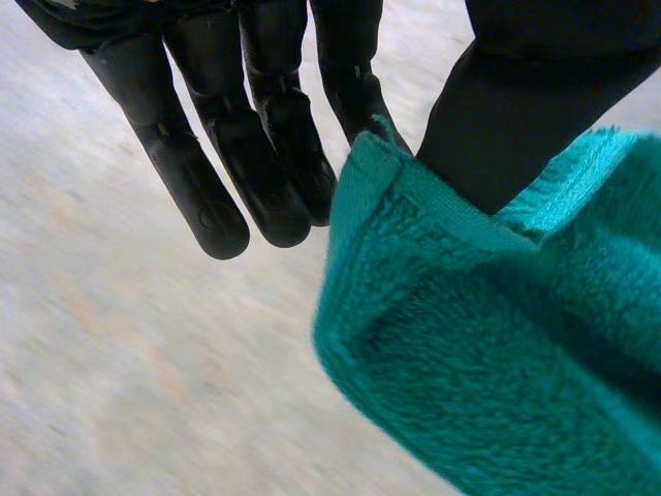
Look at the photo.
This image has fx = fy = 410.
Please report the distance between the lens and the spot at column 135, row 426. 53.0 cm
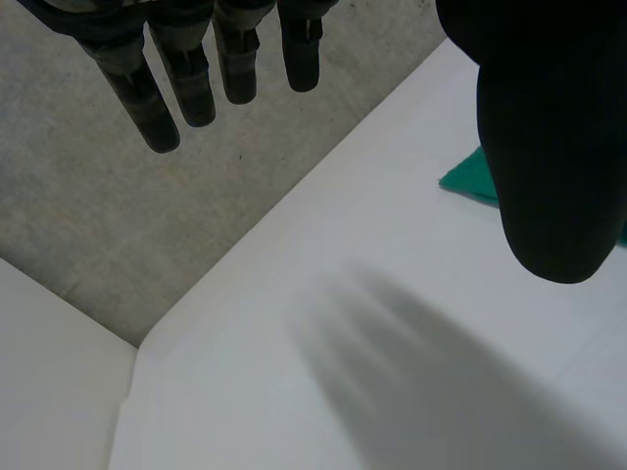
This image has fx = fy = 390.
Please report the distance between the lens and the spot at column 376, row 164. 49.5 cm
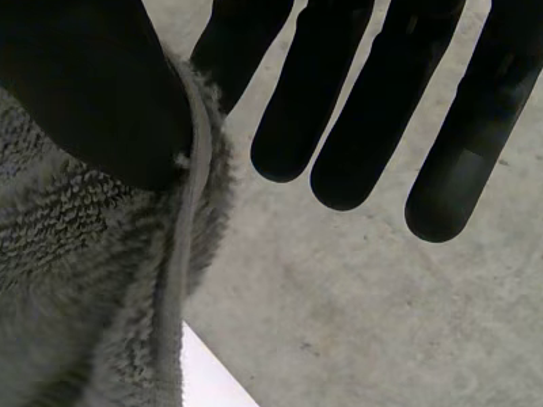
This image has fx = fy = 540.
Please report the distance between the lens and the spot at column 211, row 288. 72.8 cm
